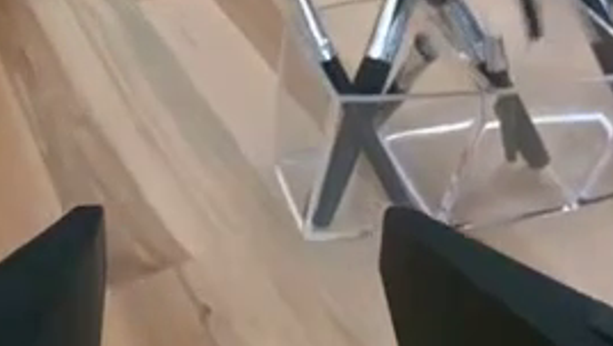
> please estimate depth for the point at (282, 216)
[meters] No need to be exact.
~0.32 meters
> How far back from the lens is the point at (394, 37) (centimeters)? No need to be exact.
~30 centimeters
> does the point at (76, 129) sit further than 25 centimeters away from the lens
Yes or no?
yes
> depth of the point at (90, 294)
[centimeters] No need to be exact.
~9 centimeters
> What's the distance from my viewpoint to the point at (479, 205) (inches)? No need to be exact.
~14 inches
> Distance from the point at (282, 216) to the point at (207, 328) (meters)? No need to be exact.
~0.06 meters
